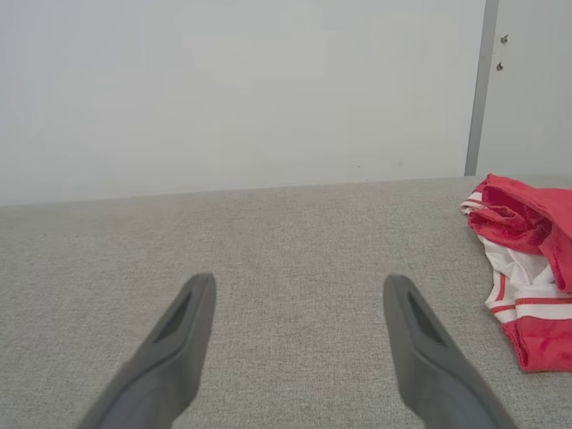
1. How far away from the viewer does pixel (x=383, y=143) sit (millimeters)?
Approximately 631 mm.
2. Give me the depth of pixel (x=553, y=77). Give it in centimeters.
Approximately 61.1 cm.
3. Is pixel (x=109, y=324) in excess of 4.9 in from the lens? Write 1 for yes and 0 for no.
1
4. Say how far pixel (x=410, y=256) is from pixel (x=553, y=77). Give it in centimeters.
Approximately 48.3 cm.
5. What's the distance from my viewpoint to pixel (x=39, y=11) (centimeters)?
Approximately 55.8 cm.
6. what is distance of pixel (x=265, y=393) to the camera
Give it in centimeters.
Approximately 22.6 cm.
